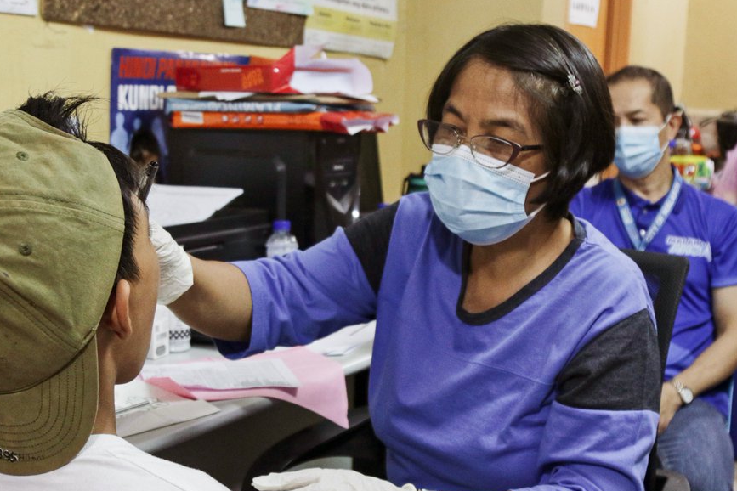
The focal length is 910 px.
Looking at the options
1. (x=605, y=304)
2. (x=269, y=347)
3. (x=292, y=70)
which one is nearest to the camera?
(x=605, y=304)

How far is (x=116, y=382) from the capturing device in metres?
0.97

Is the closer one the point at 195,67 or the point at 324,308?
the point at 324,308

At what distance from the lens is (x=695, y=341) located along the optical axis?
233cm

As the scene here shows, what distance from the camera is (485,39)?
1.38m

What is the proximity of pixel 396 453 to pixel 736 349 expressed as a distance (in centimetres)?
118

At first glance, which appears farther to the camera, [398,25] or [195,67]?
[398,25]

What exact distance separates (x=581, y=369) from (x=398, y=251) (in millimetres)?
392

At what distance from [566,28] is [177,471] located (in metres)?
2.77

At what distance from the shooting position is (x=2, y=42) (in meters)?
1.92

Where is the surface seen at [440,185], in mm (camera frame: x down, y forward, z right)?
(-92, 1405, 111)

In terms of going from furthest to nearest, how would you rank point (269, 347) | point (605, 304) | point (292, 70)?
point (292, 70) → point (269, 347) → point (605, 304)

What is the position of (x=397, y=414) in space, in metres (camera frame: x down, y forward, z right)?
(0.26, 1.40, 0.04)

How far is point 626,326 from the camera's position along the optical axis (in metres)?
1.25

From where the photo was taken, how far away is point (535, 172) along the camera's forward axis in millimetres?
1351

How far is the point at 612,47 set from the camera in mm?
3788

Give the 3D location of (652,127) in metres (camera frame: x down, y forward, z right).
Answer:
(-0.31, 2.44, 0.75)

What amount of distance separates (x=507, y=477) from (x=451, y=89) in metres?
0.58

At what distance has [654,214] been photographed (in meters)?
2.43

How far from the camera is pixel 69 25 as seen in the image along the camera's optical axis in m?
2.06

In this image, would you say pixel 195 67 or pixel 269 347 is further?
pixel 195 67

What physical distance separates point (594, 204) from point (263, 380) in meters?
1.26

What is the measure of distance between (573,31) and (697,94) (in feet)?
4.53
